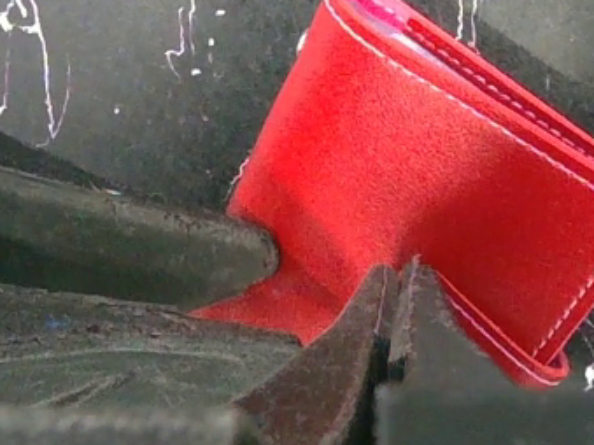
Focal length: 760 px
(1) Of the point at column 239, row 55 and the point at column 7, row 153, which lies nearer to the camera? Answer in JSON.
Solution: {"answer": "point at column 7, row 153"}
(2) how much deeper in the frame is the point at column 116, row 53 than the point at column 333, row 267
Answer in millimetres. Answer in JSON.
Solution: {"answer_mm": 28}
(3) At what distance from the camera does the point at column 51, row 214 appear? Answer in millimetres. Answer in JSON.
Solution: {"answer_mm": 156}
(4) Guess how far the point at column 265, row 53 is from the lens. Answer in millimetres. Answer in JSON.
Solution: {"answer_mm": 175}
